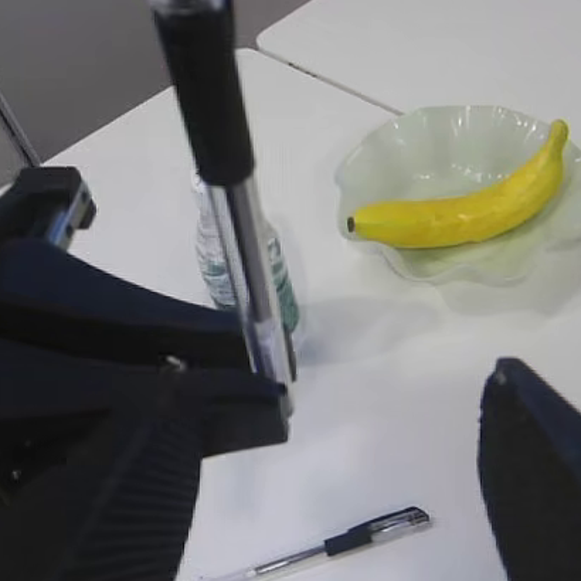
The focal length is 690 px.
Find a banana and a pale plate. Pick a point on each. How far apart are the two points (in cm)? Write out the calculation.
Banana: pixel (468, 204), depth ~ 60.0 cm
Pale plate: pixel (381, 160), depth ~ 65.3 cm
Offset in the image plane ~ 8.4 cm
Depth offset = 65.3 - 60.0 = 5.3 cm
Total distance = sqrt(offset in the image plane**2 + depth offset**2) = sqrt(8.4**2 + 5.3**2) = 9.9 cm
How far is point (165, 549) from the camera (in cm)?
9.9
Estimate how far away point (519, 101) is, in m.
0.755
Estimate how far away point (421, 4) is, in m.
0.932
